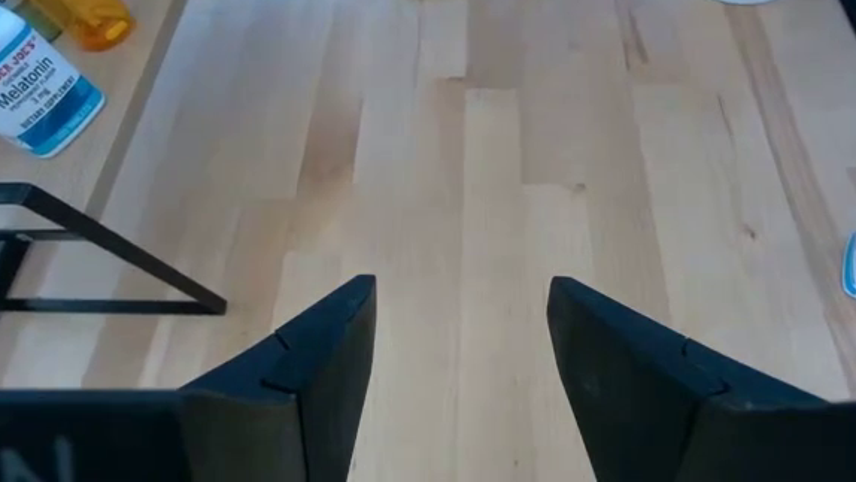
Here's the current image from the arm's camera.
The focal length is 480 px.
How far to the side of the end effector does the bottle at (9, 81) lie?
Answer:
About 204 mm to the left.
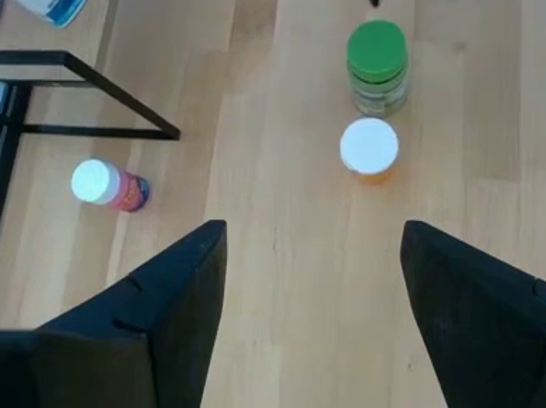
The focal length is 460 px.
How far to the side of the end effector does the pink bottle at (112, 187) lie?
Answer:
About 152 mm to the left.
